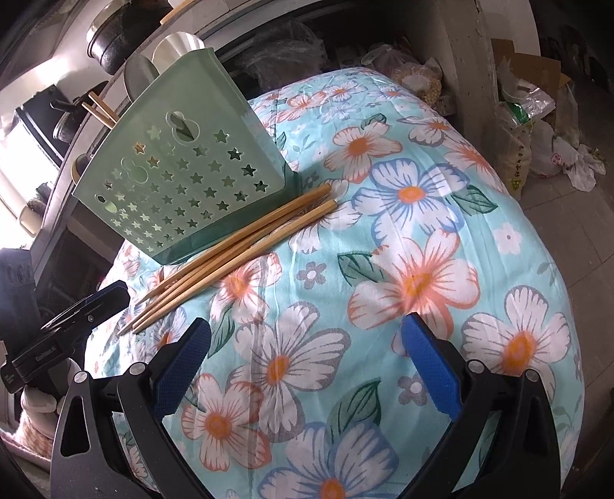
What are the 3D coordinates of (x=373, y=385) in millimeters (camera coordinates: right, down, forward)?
(32, 60, 93)

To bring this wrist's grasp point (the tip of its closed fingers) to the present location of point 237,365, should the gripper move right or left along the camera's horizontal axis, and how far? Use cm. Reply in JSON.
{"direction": "left", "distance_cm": 4.2}

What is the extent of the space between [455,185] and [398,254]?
0.058 metres

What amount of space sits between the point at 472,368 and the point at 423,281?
56mm

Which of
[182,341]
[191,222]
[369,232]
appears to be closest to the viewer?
[182,341]

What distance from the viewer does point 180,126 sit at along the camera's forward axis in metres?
0.122

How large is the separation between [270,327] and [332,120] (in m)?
0.209

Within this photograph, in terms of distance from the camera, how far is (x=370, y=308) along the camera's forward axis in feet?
0.380

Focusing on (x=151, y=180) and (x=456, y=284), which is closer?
(x=456, y=284)

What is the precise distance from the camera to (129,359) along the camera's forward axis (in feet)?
0.577

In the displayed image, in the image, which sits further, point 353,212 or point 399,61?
point 399,61

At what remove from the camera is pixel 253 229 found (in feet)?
0.586

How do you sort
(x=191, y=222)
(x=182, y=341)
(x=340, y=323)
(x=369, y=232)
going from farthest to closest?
(x=191, y=222), (x=369, y=232), (x=340, y=323), (x=182, y=341)

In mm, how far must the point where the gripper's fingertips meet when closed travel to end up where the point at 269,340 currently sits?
26

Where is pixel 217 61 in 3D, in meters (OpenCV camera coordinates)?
(-0.063, -0.140, 0.120)

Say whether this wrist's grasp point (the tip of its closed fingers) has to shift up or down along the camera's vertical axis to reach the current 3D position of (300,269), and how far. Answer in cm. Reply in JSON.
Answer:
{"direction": "up", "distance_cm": 2.6}

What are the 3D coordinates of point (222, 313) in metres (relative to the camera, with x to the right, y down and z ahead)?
(-0.058, 0.043, 0.159)

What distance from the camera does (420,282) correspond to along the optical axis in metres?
0.110

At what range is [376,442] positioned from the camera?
0.075 meters

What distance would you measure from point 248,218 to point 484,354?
189 millimetres

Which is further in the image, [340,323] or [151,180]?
[151,180]

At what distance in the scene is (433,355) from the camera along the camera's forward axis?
0.243 ft

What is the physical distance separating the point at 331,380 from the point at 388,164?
0.468 ft

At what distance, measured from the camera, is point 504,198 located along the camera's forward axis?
10.3 cm

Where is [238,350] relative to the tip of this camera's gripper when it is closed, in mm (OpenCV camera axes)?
(-42, 24, 6)

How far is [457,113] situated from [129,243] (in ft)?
2.487

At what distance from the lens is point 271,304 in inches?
5.72
